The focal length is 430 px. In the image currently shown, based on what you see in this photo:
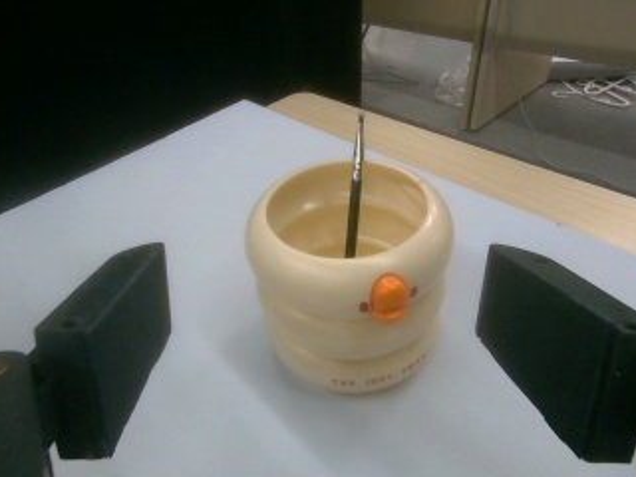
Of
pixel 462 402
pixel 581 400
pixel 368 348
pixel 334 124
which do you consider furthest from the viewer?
pixel 334 124

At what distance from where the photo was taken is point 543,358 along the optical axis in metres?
0.08

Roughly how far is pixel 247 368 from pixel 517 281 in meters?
0.20

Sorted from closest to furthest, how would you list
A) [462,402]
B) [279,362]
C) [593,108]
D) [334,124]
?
[462,402] → [279,362] → [334,124] → [593,108]

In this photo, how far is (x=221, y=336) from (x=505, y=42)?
1.62 metres

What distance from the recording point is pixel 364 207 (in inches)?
10.29

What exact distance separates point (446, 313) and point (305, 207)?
116mm

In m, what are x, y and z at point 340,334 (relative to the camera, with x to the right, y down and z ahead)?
(0.010, 0.045, 0.204)

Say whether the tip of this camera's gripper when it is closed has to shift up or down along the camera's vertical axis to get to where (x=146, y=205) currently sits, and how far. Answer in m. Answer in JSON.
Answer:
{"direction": "up", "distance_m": 0.040}

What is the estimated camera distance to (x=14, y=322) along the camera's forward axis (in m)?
0.30

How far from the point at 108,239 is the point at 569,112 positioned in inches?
78.12

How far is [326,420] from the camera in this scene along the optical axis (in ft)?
0.77

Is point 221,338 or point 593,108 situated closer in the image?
point 221,338

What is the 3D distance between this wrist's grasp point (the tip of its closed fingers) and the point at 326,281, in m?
0.07

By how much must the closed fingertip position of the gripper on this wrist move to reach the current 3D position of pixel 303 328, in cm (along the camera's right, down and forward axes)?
(-0.7, 3.6, 9.8)

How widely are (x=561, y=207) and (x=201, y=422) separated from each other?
34.1 cm

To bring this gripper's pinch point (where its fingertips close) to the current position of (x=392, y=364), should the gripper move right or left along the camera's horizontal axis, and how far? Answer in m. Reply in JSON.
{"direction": "right", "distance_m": 0.038}

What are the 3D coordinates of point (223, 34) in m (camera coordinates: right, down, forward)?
(-0.198, -0.426, 0.886)

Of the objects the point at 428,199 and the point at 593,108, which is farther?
the point at 593,108

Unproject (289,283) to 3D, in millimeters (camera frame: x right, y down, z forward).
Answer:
(-13, 20, 192)

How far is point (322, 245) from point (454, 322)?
96 millimetres

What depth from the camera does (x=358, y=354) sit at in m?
0.21

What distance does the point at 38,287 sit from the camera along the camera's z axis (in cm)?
32.7

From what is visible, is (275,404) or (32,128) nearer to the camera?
(275,404)

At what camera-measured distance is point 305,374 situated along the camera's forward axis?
0.777 feet

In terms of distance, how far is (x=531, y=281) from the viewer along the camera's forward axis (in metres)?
0.09

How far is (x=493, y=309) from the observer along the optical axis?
0.10m
